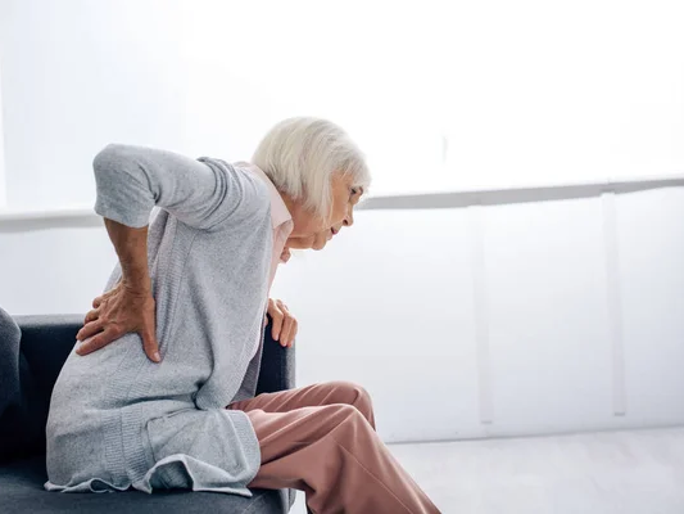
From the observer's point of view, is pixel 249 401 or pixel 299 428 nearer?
pixel 299 428

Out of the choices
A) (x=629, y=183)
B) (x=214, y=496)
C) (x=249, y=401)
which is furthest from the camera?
(x=629, y=183)

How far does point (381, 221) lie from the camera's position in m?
3.29

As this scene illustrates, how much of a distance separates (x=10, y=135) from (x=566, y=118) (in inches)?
85.9

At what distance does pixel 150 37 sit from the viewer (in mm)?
3420

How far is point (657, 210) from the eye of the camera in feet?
10.7

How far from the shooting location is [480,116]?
11.2 ft

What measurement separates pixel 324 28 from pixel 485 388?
1.52 meters

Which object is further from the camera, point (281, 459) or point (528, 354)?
point (528, 354)

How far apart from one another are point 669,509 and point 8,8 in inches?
116

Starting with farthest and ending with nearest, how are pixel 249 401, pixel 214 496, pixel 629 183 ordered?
pixel 629 183 → pixel 249 401 → pixel 214 496

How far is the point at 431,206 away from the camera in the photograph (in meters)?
3.28

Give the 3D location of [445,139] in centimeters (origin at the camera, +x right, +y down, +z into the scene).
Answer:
(41, -46, 341)

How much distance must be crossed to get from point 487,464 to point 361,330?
0.71 metres

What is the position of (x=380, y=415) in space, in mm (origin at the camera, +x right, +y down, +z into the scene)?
(146, 602, 3313)

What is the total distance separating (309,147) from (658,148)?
7.02 feet

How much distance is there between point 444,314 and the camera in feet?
10.8

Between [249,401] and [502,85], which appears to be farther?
[502,85]

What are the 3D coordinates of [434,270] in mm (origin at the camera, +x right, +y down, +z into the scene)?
(348, 51, 3287)

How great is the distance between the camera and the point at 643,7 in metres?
3.35

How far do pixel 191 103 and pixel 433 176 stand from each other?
3.25 ft

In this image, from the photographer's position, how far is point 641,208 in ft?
10.7

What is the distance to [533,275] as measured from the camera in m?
3.28
